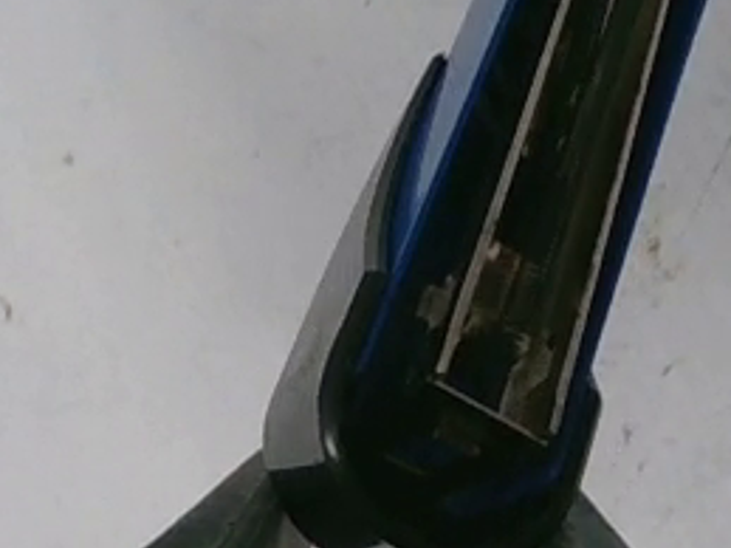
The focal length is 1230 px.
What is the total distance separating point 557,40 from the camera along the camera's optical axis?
130 mm

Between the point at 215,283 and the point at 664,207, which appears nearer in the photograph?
the point at 664,207

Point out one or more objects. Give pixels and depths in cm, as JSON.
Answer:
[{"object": "blue stapler", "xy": [594, 15], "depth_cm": 13.2}]

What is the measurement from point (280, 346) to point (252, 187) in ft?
0.118

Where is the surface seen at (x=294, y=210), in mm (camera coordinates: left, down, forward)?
(14, -13, 263)

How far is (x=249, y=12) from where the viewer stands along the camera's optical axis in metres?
0.253

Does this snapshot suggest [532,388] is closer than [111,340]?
Yes

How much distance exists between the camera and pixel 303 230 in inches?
10.37

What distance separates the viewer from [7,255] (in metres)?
0.293

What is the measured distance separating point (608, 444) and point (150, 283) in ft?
0.356

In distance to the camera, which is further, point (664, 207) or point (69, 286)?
point (69, 286)

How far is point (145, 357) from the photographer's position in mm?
288

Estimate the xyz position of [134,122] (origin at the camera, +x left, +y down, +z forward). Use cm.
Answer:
(4.9, -3.2, 27.1)

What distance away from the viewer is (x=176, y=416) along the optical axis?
0.952 feet

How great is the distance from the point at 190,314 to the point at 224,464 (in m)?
0.037

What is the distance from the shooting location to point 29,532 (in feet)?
1.044

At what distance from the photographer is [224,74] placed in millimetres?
259
